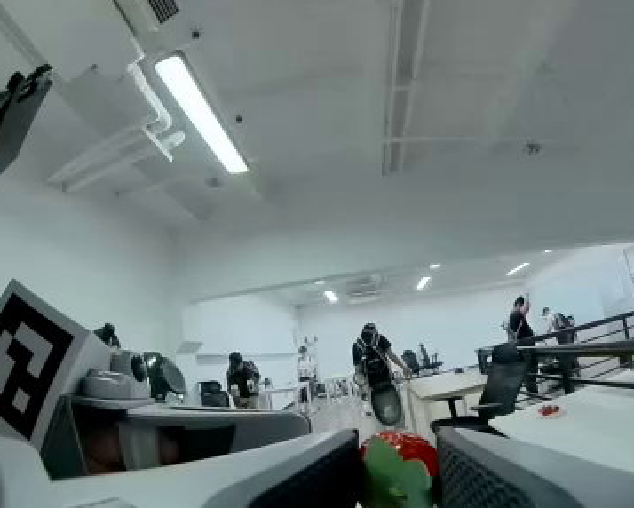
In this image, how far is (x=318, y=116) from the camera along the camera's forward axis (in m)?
2.535

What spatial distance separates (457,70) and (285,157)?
194.9 cm

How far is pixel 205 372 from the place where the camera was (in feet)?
11.993

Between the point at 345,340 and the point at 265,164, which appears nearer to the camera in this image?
the point at 265,164

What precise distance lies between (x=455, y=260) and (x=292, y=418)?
3180 millimetres

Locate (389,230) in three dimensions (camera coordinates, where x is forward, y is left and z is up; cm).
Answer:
(310.1, -84.2, 30.0)

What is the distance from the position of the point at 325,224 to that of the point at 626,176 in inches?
193.46

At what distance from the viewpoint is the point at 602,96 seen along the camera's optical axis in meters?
1.794

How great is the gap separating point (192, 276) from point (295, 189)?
1673 millimetres

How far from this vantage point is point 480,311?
184.17 inches

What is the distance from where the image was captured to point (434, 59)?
1.984 meters

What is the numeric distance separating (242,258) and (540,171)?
4.146 metres

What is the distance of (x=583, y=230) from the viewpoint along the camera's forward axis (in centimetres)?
254.6

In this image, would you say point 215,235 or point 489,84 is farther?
point 215,235

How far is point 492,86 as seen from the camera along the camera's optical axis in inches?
83.85

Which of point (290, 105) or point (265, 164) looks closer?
point (290, 105)

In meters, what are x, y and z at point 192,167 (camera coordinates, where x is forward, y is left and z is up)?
(2.912, 1.340, 0.922)

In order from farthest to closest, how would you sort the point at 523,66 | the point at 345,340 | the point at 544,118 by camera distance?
the point at 345,340
the point at 544,118
the point at 523,66

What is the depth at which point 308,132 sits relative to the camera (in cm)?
271.7

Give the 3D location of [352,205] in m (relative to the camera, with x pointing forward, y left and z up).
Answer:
(3.275, -0.414, 0.600)

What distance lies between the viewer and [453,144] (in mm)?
2980

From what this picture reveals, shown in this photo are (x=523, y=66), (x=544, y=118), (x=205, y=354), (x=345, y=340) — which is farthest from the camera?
(x=345, y=340)

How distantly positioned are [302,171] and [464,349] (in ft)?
14.509
